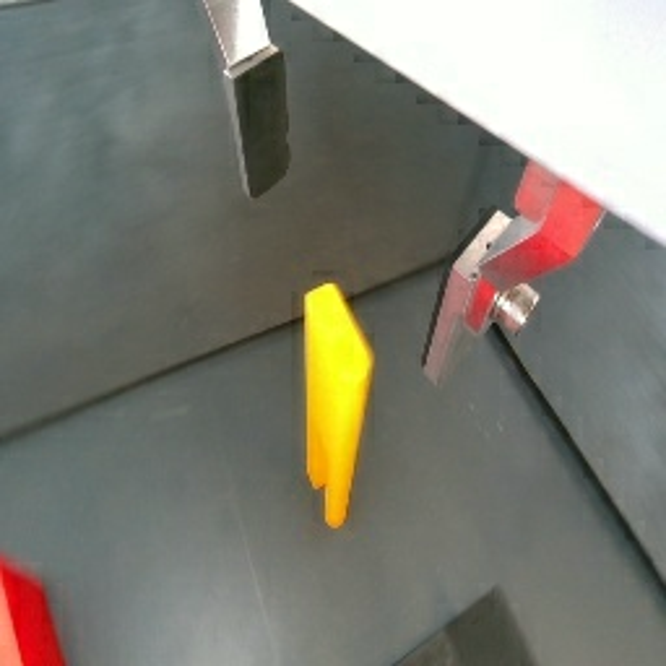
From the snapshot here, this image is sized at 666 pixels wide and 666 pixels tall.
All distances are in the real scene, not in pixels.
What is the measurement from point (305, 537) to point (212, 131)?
0.776ft

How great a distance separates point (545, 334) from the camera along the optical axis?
0.337 metres

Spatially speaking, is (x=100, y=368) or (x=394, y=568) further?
(x=100, y=368)

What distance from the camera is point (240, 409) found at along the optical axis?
1.051 feet

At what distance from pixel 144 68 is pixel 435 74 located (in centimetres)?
28.8

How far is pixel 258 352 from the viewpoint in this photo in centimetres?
34.5

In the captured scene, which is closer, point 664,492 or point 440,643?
point 440,643

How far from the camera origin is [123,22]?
0.929 ft

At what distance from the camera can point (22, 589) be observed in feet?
0.758

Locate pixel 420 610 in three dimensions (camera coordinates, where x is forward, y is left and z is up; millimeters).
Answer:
(263, -62, -136)

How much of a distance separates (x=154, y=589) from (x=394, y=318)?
24.5cm

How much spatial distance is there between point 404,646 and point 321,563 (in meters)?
0.064

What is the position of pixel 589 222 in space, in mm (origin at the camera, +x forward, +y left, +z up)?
(73, -48, 15)

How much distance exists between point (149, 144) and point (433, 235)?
0.253m

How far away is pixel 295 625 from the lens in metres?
0.254

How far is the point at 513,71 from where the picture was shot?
6.1cm

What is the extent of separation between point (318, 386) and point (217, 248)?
164mm

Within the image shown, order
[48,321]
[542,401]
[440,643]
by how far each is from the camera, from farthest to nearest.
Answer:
[542,401], [48,321], [440,643]

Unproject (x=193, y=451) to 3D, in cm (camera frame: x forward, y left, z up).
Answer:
(30.3, 9.8, -6.7)

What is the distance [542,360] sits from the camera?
335 millimetres

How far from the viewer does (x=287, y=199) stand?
0.337 metres

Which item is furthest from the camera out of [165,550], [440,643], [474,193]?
[474,193]

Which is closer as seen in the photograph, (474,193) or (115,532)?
(115,532)
